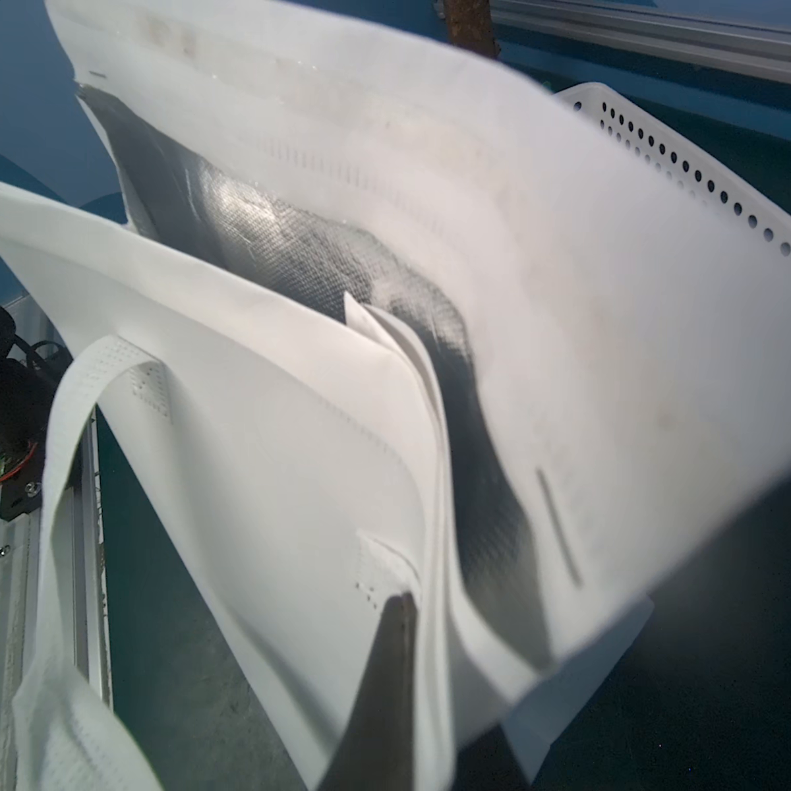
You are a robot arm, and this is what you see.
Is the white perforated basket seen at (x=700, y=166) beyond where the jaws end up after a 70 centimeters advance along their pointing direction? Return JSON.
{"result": false}
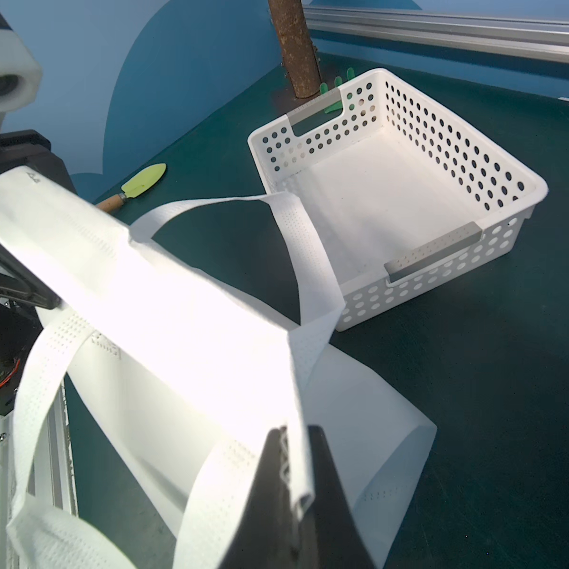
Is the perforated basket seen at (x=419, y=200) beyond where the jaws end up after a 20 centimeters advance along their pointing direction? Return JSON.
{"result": true}
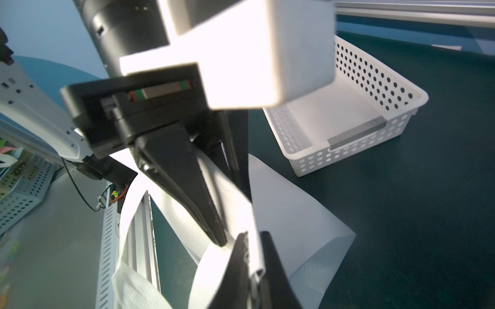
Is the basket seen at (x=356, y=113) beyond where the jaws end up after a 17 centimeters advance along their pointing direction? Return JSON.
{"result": true}
